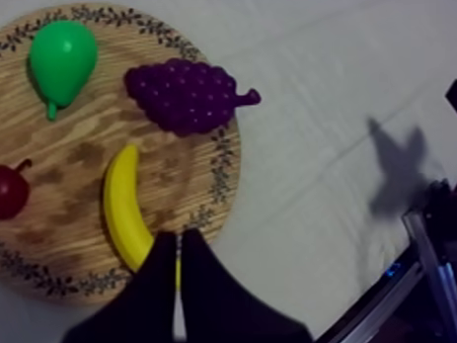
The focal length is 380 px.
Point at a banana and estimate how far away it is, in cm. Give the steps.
Location: (123, 206)
Endpoints: (104, 213), (139, 206)
Span in the image = sqrt((139 - 104)**2 + (213 - 206)**2) = 36 px
Actual span ~ 3.4 cm
Distance from the camera = focal length * actual span / span in the image = 380 * 3.4 / 36 = 35.9 cm
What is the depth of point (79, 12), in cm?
41.6
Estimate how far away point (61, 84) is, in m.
0.361
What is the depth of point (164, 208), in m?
0.395
